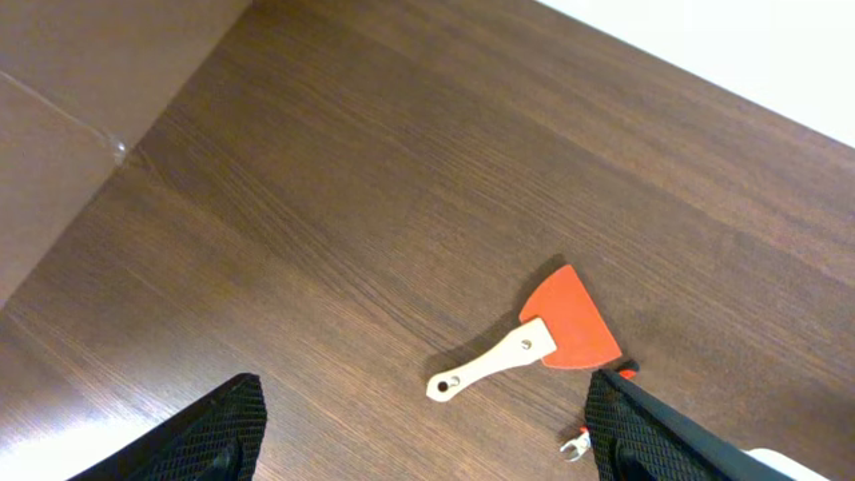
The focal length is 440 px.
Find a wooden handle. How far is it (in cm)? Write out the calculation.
Pixel: (527, 345)
Edge pixels: (426, 394), (548, 333)
Size in the image = √((548 - 426)² + (394 - 333)²) = 136 px
True size ≈ 13.0 cm
Depth = focal length × true size / size in the image = 440 × 13.0 / 136 = 42.1 cm
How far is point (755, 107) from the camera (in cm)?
48.3
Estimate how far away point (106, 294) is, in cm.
45.6
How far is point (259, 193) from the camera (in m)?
0.478
